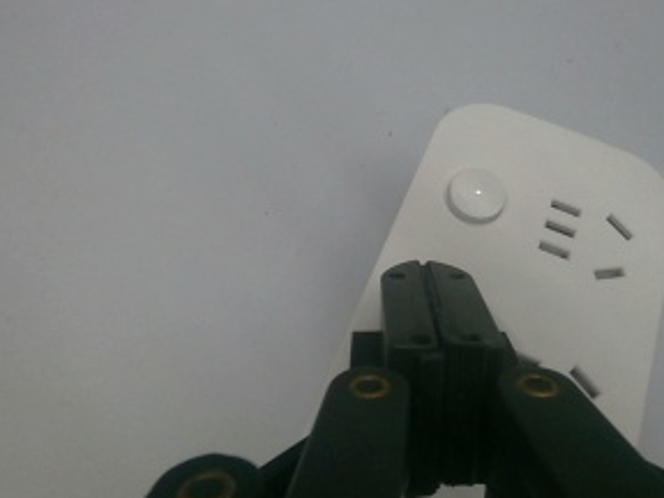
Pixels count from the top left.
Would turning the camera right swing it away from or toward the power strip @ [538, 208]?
toward
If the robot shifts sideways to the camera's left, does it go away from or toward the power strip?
away from
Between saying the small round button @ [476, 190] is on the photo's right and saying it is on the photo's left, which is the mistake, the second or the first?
the second
